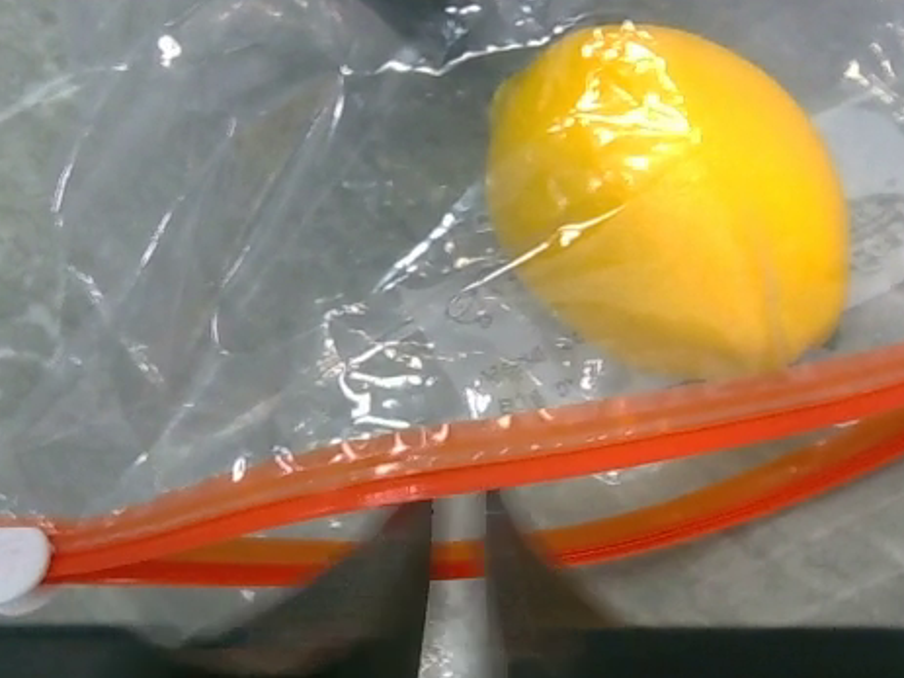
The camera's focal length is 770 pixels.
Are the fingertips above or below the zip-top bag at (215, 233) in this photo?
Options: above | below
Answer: below
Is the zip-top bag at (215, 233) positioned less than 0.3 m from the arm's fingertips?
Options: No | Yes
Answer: Yes
